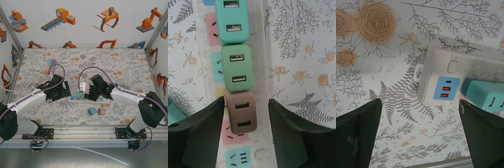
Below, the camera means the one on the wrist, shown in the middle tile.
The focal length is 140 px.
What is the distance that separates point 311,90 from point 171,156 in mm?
216

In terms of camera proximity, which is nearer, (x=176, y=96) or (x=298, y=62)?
(x=176, y=96)

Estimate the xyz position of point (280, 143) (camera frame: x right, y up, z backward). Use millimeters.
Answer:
(20, -42, -98)

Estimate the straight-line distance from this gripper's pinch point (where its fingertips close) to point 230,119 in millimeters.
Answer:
31

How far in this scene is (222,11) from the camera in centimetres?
10.6

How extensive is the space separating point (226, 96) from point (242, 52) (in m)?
0.044

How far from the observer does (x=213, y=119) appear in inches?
4.15

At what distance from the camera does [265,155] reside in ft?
0.634

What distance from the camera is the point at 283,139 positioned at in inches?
3.49

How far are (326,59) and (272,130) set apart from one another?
0.159 meters

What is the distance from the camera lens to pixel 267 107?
0.594 ft

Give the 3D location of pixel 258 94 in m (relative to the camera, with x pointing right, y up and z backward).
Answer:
(0.008, -0.013, -0.174)

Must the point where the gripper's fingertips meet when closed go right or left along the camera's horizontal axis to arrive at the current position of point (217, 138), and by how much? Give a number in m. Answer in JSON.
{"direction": "left", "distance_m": 0.024}

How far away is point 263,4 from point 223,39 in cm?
11.0

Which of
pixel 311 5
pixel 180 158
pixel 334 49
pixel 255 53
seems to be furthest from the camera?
pixel 334 49

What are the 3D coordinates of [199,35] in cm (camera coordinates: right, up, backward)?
(-5.8, 5.3, -14.8)

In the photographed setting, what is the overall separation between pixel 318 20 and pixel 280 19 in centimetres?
6.0

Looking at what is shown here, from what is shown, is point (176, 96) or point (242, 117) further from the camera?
point (176, 96)

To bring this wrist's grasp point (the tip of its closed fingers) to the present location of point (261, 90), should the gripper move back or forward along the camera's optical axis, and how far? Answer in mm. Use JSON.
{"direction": "forward", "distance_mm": 25}

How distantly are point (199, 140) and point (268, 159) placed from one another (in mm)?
152

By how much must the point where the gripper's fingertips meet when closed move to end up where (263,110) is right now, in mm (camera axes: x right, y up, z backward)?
(22, -15, -31)

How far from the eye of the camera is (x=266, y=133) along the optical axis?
7.39 inches

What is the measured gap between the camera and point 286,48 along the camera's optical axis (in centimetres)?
20.3

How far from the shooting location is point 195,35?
0.174 metres

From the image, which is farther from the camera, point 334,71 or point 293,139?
point 334,71

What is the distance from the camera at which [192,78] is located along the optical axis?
18.3cm

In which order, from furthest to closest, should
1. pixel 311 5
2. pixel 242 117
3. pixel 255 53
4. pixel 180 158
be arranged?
pixel 311 5 > pixel 255 53 > pixel 242 117 > pixel 180 158
